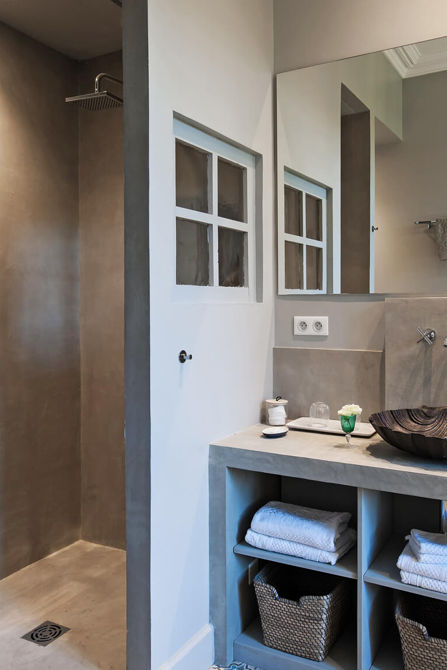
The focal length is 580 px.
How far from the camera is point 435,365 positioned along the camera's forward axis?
2.05 meters

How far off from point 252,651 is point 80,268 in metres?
1.94

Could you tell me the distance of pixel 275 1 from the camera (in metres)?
2.42

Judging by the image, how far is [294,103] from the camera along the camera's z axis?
7.81 ft

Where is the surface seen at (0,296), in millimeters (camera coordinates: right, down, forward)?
(-988, -170, 2614)

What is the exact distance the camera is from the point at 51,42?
2.76 m

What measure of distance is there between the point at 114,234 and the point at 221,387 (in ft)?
3.90

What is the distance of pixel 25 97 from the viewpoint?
2.70 m

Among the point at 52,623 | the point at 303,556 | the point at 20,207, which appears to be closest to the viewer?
the point at 303,556

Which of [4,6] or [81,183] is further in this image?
[81,183]

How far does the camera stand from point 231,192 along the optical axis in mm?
2232

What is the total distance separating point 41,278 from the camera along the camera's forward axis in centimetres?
282

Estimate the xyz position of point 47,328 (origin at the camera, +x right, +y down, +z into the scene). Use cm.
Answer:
(-85, -3, 285)

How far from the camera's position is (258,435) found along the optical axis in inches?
84.8

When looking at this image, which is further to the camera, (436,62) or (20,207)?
(20,207)

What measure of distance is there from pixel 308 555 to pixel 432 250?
1.15 meters

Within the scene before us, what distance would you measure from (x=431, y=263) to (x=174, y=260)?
95cm

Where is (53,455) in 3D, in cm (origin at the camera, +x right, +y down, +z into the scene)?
(-84, 59, 290)

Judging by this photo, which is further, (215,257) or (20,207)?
(20,207)

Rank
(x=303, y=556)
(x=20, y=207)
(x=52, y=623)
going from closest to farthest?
(x=303, y=556)
(x=52, y=623)
(x=20, y=207)

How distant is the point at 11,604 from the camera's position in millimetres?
2421

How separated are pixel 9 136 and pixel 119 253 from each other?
71cm

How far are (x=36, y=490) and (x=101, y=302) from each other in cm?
95
